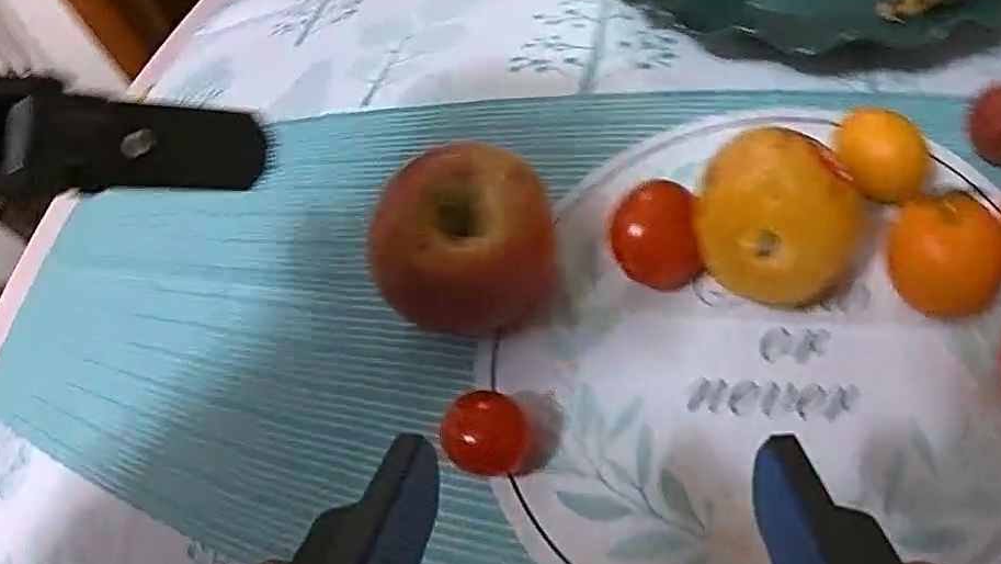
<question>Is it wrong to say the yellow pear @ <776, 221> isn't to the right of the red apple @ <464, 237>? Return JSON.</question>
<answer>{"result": "yes"}</answer>
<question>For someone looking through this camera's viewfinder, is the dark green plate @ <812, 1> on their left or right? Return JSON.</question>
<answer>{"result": "right"}</answer>
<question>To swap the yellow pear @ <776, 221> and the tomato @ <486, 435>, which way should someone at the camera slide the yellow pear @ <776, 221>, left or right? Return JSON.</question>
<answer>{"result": "left"}</answer>
